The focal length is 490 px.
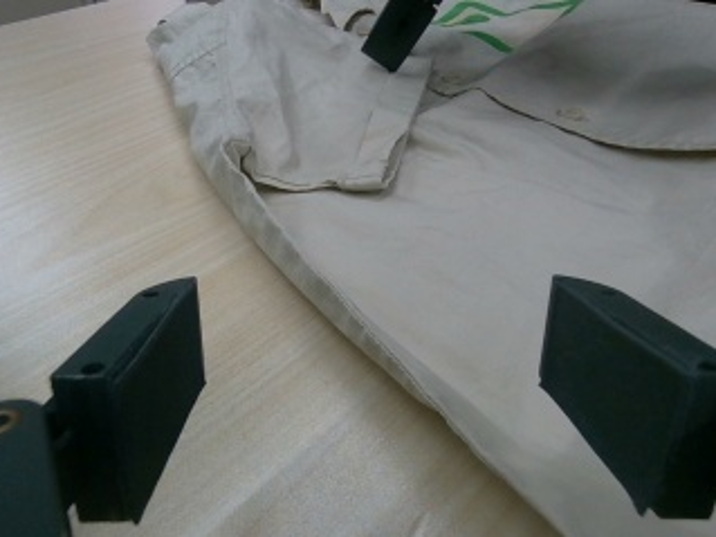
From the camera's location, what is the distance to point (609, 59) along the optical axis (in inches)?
12.58

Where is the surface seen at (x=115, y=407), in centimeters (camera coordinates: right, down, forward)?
(-3.2, 1.8, 6.2)

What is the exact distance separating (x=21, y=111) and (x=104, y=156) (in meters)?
0.091

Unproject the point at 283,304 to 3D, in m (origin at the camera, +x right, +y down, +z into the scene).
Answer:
(-0.026, 0.012, 0.167)

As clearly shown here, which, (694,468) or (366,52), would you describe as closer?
(694,468)

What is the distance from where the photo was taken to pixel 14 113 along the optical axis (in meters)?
0.280

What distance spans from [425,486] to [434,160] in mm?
156

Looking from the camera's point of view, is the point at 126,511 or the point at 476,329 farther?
the point at 476,329

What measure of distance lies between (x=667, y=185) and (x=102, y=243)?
242 millimetres

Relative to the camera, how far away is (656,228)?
7.73 inches

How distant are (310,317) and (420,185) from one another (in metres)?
0.089

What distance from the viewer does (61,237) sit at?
19.4cm

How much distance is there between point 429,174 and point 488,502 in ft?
0.479

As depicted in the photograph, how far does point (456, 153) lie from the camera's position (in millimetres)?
239

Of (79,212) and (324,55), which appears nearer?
(79,212)

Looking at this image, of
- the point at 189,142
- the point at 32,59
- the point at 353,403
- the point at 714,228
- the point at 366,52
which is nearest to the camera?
the point at 353,403

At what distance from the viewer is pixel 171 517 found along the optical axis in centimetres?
11.6

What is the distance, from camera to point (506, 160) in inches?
9.22

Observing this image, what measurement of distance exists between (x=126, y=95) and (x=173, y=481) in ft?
0.839

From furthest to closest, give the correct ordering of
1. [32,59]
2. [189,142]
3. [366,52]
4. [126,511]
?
[32,59] > [366,52] > [189,142] > [126,511]

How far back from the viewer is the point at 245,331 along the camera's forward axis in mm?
159

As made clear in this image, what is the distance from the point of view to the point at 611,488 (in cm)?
12.2

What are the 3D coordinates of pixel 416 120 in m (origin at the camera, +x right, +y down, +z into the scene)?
(0.031, -0.080, 0.265)
